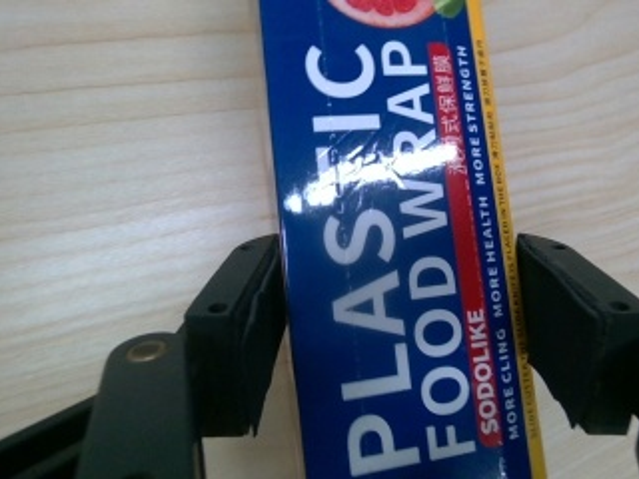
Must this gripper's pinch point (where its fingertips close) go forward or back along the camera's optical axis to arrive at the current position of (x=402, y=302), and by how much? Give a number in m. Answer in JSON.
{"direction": "back", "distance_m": 0.034}

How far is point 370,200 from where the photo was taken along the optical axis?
0.081 m

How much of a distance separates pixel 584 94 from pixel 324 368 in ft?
0.515

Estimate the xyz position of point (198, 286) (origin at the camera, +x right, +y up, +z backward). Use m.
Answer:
(-0.034, -0.014, -0.128)

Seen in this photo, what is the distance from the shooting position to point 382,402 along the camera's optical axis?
76mm

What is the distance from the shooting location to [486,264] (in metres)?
0.081

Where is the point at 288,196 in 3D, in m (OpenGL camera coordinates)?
(-0.005, 0.008, -0.081)

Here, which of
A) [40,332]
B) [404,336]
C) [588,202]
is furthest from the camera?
[588,202]

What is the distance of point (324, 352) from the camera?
77mm

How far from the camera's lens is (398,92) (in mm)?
84

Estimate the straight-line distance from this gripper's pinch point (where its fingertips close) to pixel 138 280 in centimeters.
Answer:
7.1

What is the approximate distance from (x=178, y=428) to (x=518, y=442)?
0.061 metres

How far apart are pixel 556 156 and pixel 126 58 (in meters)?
0.149

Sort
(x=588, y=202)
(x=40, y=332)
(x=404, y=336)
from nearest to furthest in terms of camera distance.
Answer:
1. (x=404, y=336)
2. (x=40, y=332)
3. (x=588, y=202)

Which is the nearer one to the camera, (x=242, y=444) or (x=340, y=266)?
(x=340, y=266)

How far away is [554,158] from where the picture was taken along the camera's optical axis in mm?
157

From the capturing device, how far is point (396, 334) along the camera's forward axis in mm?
78

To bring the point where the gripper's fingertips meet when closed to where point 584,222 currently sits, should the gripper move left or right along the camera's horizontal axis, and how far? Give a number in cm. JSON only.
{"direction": "right", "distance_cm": 8.2}

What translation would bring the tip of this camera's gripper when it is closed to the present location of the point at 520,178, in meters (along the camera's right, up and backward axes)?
(0.054, 0.030, -0.041)

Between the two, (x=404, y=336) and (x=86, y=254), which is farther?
(x=86, y=254)

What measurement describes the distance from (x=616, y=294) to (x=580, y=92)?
129 mm

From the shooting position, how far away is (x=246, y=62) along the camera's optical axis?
0.136 metres

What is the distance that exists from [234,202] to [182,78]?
40mm

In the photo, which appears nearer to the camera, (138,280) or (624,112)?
(138,280)

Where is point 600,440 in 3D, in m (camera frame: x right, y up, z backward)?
(0.103, -0.074, -0.149)

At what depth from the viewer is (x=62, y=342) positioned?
12.0 cm

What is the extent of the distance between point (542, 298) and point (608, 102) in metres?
0.133
